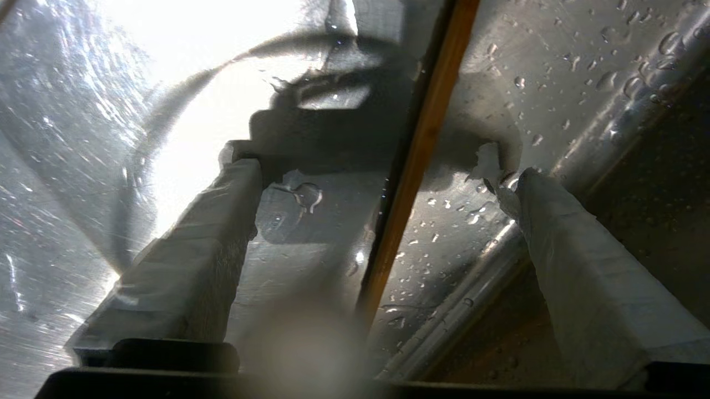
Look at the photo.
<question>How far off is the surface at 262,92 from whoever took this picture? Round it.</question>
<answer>12 cm</answer>
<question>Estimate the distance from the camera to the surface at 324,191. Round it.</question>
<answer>14 cm</answer>
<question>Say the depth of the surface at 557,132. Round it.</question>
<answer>14 cm</answer>
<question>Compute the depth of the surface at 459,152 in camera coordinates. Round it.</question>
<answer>14 cm</answer>
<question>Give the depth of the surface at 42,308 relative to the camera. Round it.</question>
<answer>15 cm</answer>
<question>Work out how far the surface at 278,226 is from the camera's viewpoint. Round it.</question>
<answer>15 cm</answer>
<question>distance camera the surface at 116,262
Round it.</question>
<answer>15 cm</answer>
